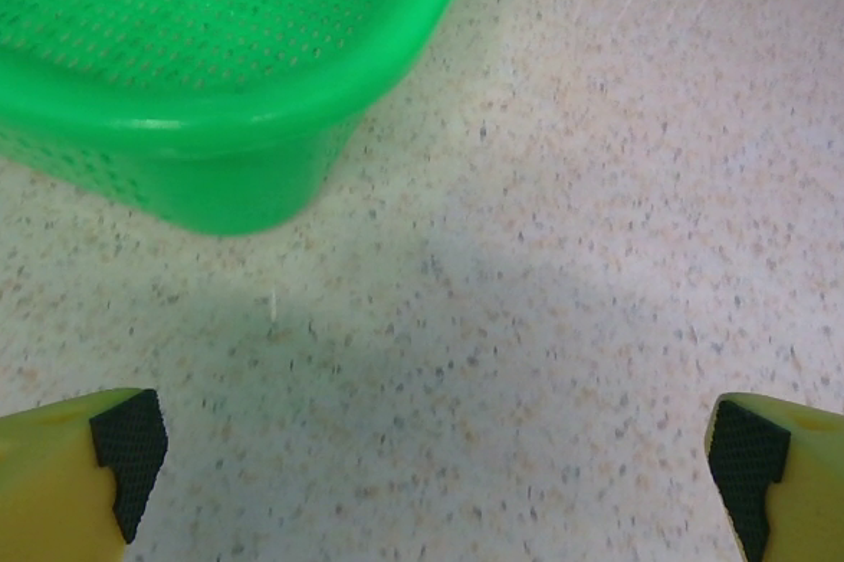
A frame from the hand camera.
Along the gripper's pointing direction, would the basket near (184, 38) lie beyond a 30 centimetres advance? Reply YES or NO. NO
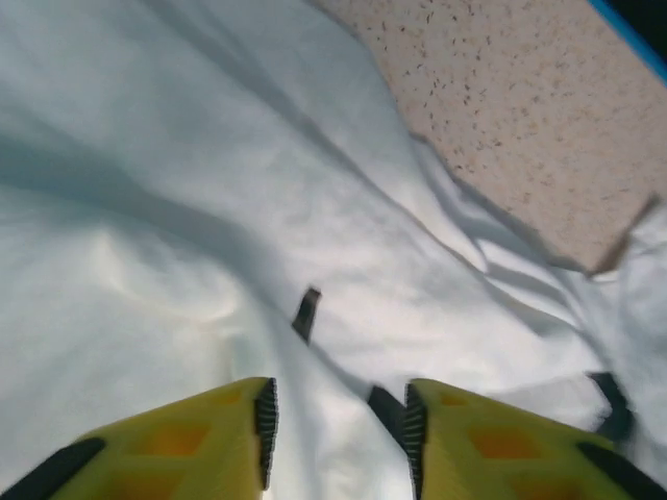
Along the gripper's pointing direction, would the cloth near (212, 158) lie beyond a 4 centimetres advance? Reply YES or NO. YES
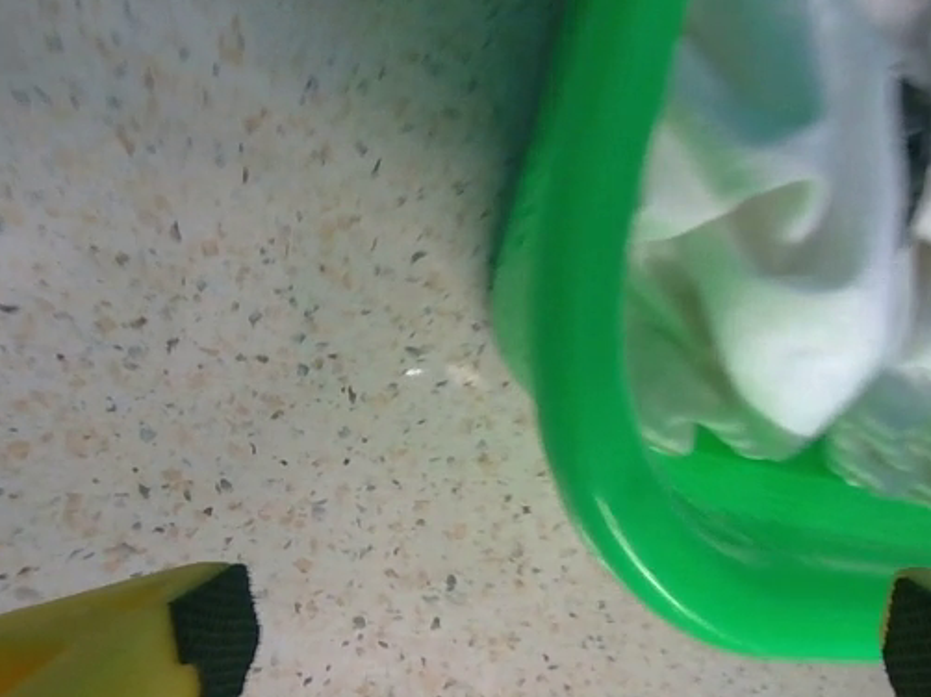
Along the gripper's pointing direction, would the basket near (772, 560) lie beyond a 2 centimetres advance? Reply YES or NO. YES
